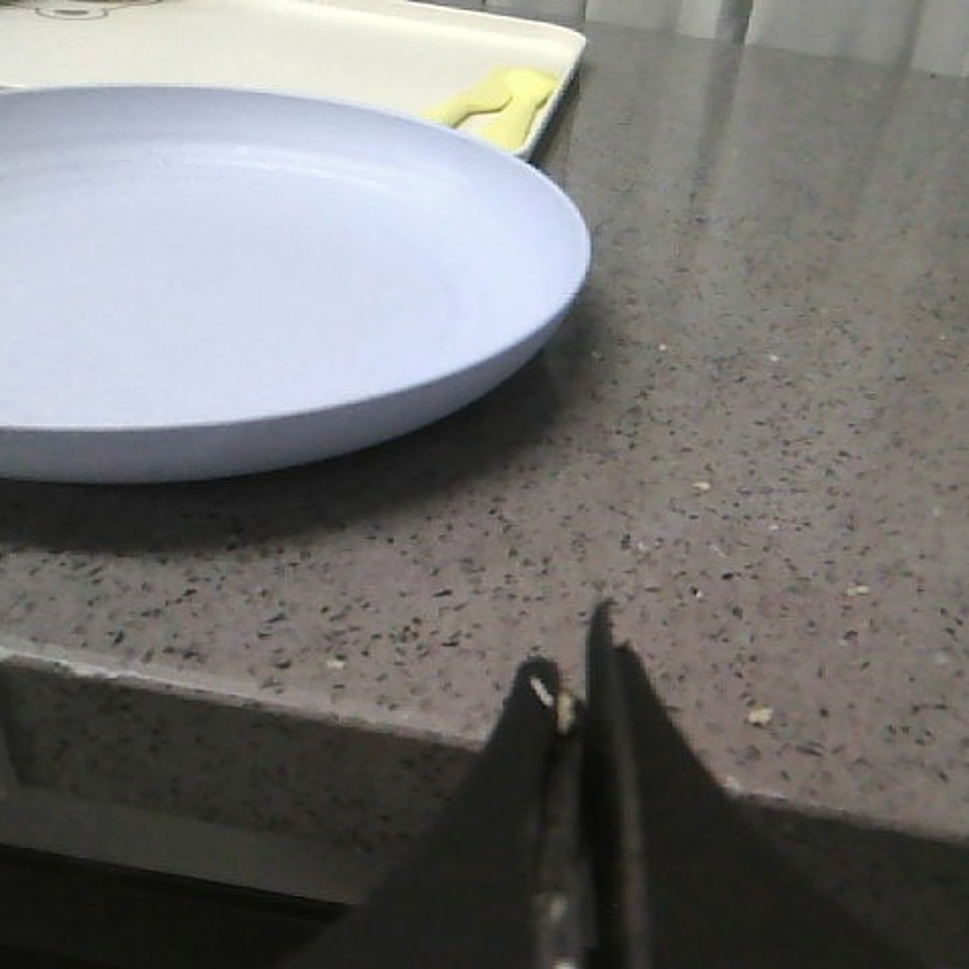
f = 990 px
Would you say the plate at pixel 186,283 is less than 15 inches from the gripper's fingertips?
Yes
